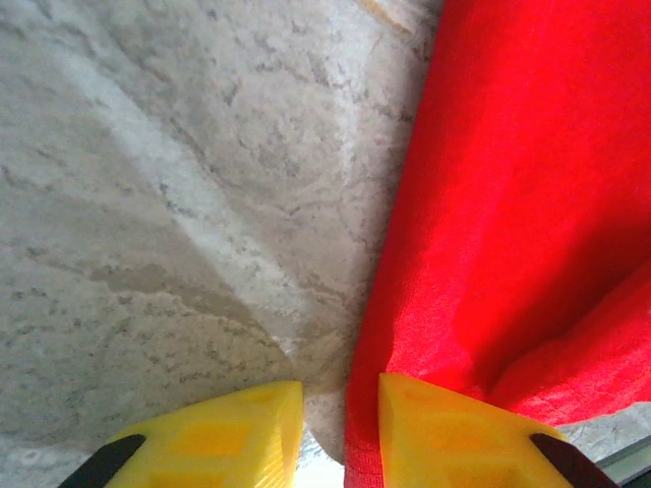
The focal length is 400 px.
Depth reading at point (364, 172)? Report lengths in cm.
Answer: Roughly 7.4 cm.
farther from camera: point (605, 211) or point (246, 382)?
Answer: I'd go with point (605, 211).
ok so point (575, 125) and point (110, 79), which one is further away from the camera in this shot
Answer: Point (575, 125) is deeper.
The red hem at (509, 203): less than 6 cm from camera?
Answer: No
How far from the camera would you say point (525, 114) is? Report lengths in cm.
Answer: 7.8 cm, roughly.
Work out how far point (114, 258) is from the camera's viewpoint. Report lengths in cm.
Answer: 6.0 cm.
